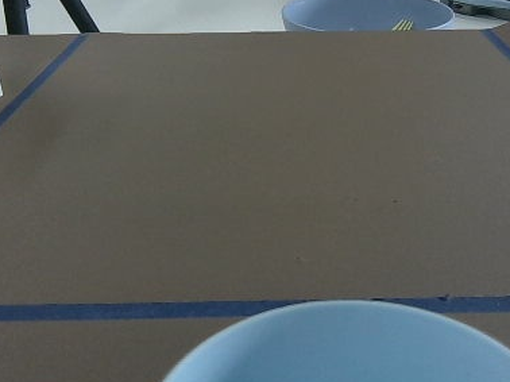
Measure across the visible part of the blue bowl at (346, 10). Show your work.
Real size ≈ 19.5 cm
Edge pixels: (282, 10), (451, 10)
Apparent size = 451 - 282 = 169 px
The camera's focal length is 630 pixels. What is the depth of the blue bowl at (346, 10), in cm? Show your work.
Distance from the camera = focal length × real size / apparent size = 630 × 19.5 / 169 = 72.7 cm
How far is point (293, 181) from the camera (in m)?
0.36
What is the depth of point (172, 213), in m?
0.33
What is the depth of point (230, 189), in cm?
35.1
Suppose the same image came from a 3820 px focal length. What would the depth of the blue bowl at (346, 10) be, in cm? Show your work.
Distance from the camera = focal length × real size / apparent size = 3820 × 19.5 / 169 = 440.8 cm
